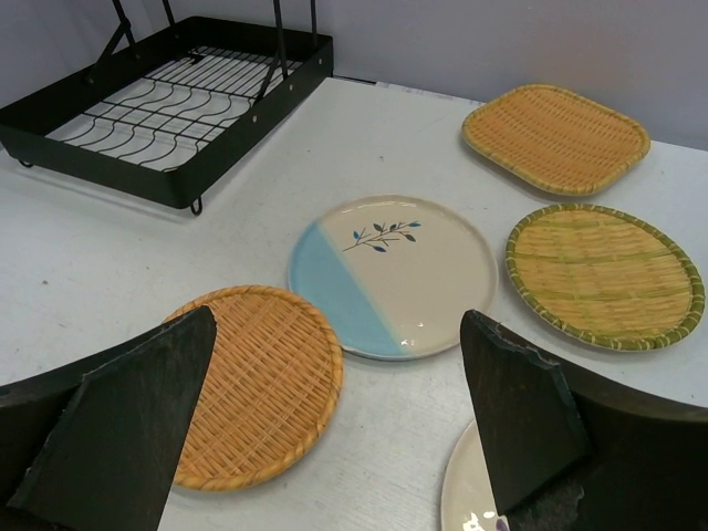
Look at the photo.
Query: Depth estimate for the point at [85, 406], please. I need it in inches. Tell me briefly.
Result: Estimated at 3.1 in.
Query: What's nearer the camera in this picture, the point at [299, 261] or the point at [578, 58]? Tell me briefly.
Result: The point at [299, 261] is nearer the lens.
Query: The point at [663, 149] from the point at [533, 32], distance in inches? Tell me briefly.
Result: It comes to 9.0 in.
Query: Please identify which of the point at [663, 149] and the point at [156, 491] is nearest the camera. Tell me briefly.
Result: The point at [156, 491] is nearer the lens.
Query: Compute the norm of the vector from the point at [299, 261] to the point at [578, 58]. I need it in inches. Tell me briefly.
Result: Close to 18.4 in.
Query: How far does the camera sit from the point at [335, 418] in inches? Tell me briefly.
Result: It's 13.9 in away.
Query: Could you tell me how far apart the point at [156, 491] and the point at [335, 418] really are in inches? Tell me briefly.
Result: That's roughly 10.1 in.
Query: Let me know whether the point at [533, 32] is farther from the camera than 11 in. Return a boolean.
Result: true
